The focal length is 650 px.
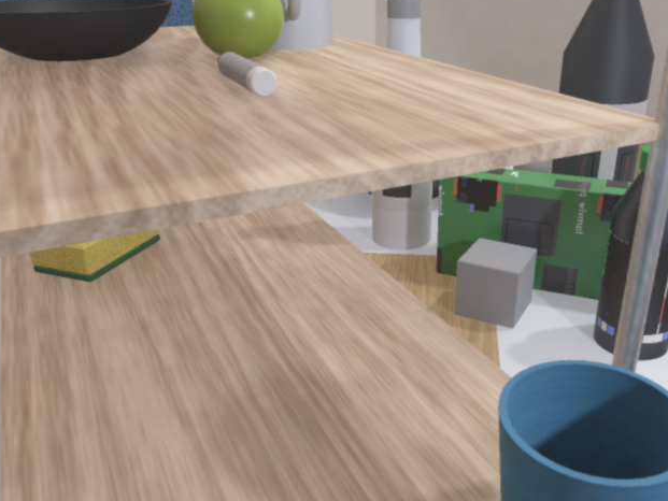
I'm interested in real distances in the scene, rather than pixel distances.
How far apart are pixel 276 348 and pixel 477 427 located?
0.16 meters

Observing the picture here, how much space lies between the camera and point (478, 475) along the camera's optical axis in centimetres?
35.4

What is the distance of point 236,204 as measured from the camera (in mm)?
212

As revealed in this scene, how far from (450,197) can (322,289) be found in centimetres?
13.5

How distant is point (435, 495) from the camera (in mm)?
343

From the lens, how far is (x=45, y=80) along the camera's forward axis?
1.311ft

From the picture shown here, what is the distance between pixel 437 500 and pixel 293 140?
0.20m

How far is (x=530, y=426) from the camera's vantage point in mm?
269

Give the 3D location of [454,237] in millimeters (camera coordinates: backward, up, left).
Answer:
(-571, 12, -106)

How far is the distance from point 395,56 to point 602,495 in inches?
13.44

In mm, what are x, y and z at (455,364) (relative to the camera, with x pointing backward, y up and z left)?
(-449, -80, -85)

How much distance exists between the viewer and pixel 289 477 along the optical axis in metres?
0.36

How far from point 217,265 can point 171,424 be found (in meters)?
0.22

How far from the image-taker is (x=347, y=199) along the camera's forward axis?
0.78 meters

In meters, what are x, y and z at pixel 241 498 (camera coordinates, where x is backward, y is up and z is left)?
(-0.349, -0.131, 0.048)

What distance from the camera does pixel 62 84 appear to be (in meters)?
0.39

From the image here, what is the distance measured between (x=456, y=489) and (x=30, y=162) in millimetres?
257

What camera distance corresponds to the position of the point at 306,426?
0.40 meters
